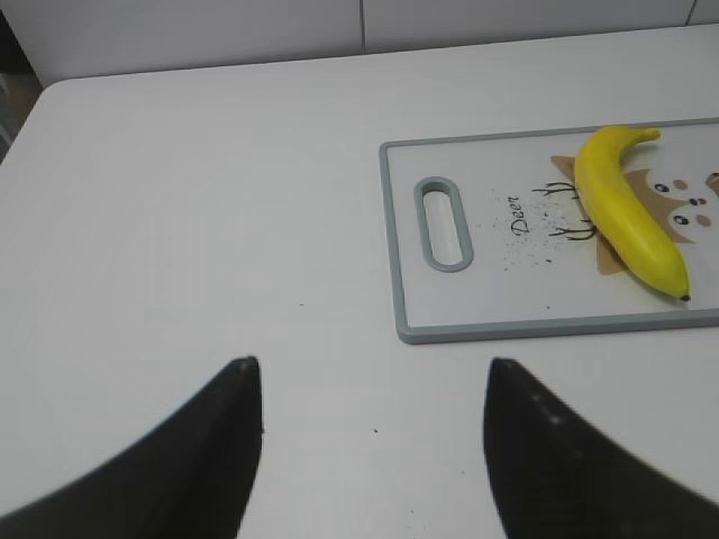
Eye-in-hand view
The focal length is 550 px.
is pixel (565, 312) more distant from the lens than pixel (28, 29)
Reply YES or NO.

NO

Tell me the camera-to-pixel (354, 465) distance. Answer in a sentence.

From where the picture was taken, pixel (354, 465) is about 0.347m away.

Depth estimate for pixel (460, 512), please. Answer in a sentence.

From where the picture was taken, pixel (460, 512) is about 0.326m away.

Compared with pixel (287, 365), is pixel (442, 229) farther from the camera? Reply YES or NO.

YES

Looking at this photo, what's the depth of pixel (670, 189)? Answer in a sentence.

Measured from the camera, pixel (670, 189) is 0.482m away.

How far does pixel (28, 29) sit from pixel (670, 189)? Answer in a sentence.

A straight line from pixel (670, 189) to pixel (28, 29) would be 0.686m long.

